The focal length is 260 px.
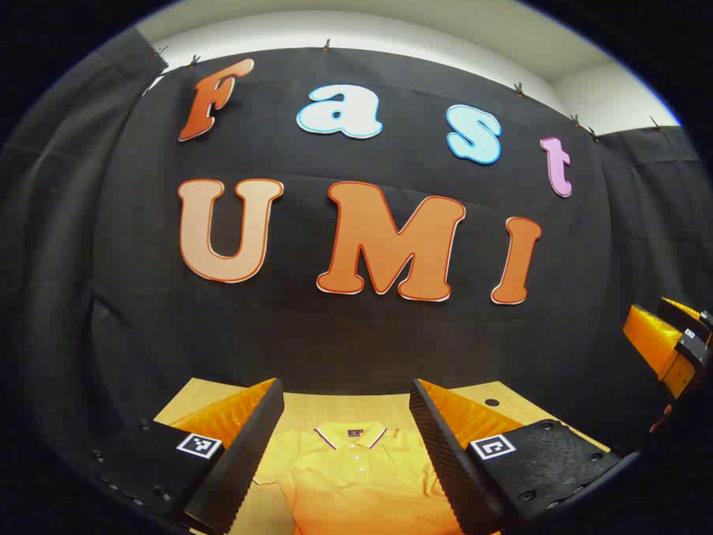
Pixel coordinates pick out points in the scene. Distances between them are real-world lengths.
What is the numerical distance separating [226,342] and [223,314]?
0.10 meters

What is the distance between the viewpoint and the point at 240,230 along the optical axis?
0.60m

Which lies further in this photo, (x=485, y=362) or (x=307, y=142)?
(x=485, y=362)

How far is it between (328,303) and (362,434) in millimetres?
410

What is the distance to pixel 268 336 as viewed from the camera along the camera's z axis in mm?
661

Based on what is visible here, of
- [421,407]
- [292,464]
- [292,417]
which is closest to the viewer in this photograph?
[421,407]

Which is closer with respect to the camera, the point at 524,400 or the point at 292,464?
the point at 292,464

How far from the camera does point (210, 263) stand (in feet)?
1.96

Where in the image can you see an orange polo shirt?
[360,491]

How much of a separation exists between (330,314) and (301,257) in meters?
0.19

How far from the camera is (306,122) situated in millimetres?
584

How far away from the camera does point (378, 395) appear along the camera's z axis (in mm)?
723

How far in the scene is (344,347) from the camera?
689mm

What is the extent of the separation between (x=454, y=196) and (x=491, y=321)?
1.503ft

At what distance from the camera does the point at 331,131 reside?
1.945ft

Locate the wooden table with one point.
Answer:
[323,407]

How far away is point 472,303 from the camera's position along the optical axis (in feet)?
2.29

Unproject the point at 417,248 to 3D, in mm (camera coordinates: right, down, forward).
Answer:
(158, -58, 643)

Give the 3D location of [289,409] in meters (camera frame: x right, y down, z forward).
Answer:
(-0.186, 0.453, 0.591)
